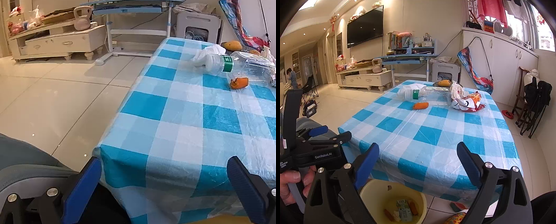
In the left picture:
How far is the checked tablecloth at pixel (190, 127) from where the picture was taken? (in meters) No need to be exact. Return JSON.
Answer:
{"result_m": 0.20}
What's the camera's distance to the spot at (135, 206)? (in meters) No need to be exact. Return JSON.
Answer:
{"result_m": 0.20}
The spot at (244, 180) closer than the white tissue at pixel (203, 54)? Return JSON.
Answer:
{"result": true}
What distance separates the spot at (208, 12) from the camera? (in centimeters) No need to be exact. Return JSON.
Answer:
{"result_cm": 116}
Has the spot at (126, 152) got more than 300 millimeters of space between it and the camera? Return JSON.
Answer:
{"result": false}
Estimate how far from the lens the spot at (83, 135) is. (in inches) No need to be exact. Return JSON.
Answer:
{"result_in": 32}
